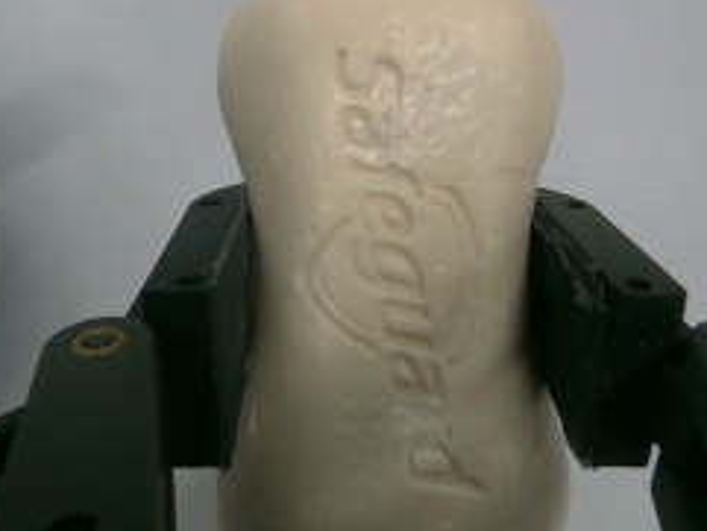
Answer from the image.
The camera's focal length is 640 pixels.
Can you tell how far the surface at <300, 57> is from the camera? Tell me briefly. The surface at <300, 57> sits 7.6 centimeters from the camera.
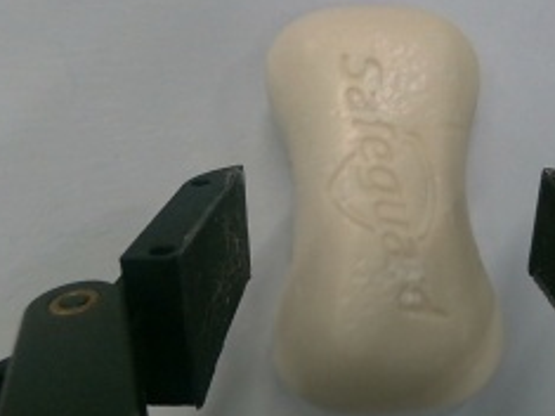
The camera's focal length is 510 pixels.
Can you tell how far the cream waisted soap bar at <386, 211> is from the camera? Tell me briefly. The cream waisted soap bar at <386, 211> sits 10.5 centimeters from the camera.
